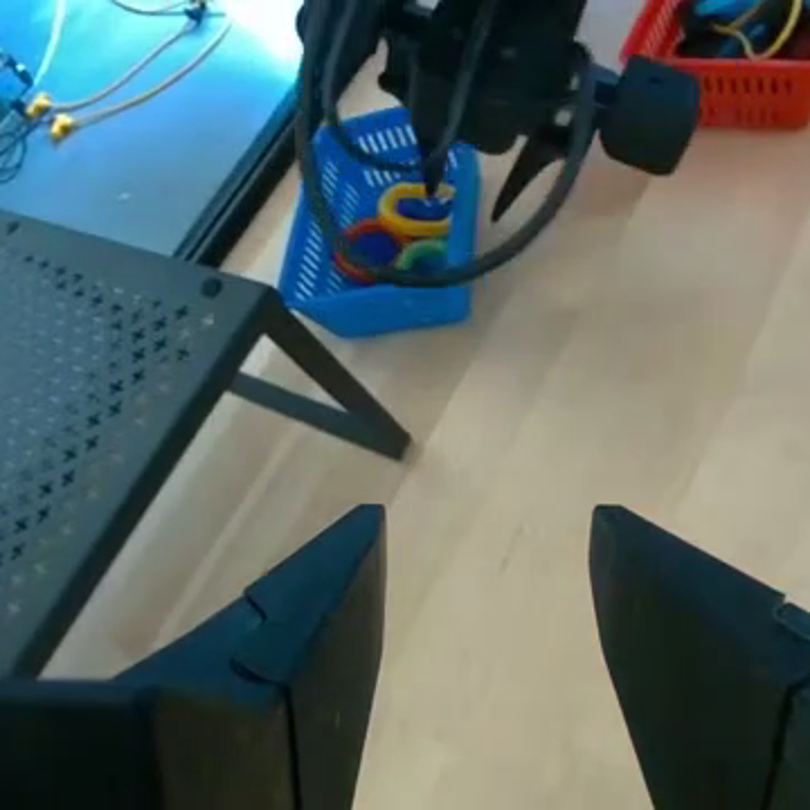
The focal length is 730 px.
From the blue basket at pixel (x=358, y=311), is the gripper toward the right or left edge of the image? right
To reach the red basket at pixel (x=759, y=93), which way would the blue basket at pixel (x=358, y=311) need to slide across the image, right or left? right
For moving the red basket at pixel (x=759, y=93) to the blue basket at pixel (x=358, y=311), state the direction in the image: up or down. down
